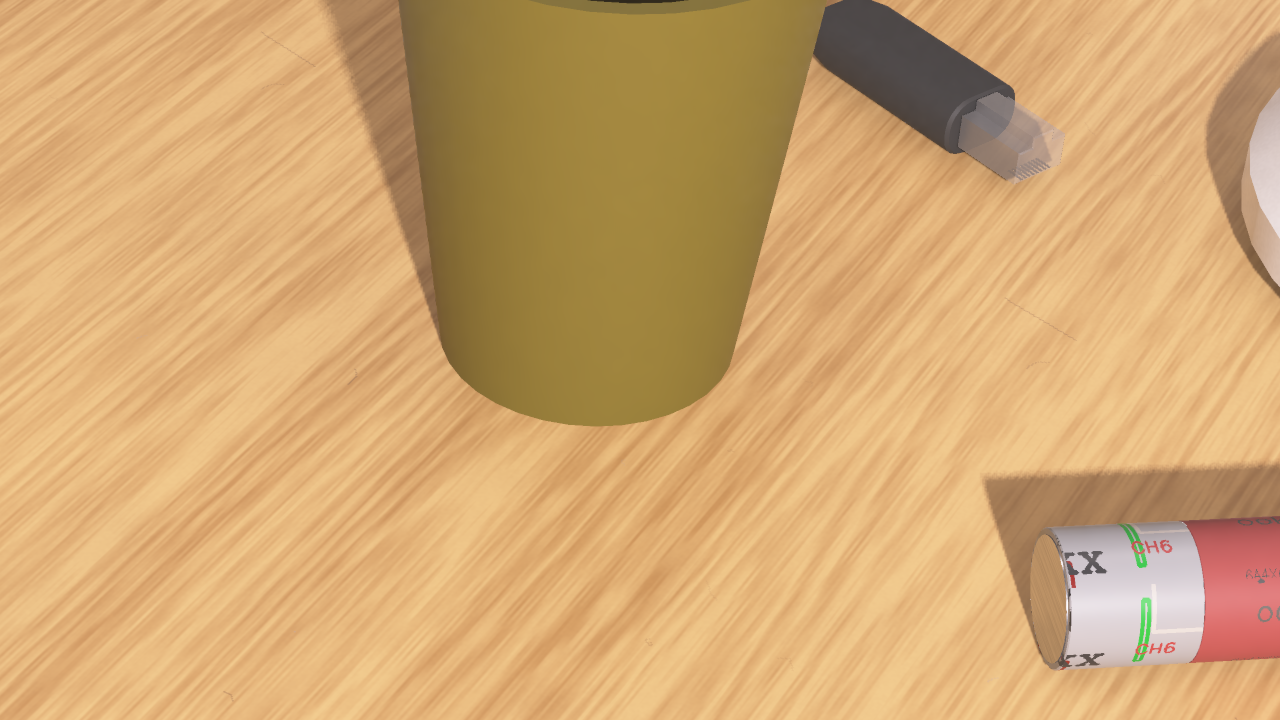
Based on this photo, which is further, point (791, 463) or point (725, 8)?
point (791, 463)

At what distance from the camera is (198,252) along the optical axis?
54.3 cm

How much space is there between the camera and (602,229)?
0.48m

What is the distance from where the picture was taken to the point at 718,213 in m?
0.49

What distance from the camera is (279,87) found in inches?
23.05

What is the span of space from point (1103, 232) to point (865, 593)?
110mm

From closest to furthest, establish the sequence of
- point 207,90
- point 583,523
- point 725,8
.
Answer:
point 725,8 < point 583,523 < point 207,90

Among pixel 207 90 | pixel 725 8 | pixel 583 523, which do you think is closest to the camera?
pixel 725 8

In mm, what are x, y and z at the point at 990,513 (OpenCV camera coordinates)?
(55, 24, 502)

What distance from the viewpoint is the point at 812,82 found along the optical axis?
0.60 meters

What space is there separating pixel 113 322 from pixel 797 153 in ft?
0.43

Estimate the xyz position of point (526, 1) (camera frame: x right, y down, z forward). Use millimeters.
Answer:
(-16, -51, 456)

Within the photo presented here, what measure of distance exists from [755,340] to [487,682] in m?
0.10

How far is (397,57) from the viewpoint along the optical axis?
59.6 centimetres

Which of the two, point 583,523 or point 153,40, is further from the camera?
point 153,40

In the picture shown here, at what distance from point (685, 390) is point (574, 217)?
0.05m

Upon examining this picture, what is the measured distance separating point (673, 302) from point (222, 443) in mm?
74

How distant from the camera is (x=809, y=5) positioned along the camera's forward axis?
1.553 ft

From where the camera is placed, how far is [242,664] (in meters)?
0.46

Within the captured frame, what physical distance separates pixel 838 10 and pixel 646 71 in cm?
14.2

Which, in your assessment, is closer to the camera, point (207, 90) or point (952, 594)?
point (952, 594)

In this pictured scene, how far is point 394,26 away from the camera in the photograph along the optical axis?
60.5 cm

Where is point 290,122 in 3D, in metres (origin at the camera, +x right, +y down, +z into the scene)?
(-0.063, -0.043, 0.577)
